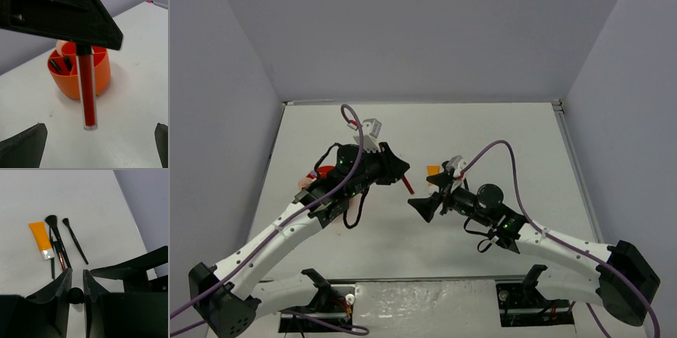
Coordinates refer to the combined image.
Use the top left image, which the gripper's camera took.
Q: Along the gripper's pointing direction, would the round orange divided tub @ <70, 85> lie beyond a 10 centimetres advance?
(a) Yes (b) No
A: (a)
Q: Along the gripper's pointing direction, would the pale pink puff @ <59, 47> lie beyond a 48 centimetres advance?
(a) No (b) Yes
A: (a)
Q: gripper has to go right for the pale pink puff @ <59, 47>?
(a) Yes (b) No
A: (b)
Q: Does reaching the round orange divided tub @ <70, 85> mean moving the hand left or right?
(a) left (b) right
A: (a)
